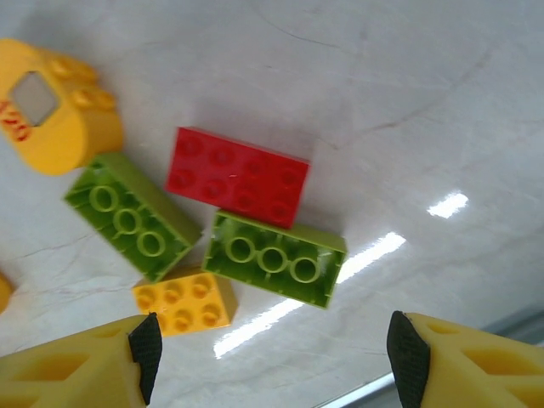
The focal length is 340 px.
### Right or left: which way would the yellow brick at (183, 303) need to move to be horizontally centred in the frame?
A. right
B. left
A

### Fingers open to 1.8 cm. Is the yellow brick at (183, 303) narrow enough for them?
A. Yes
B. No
B

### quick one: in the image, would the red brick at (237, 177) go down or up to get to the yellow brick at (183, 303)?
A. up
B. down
B

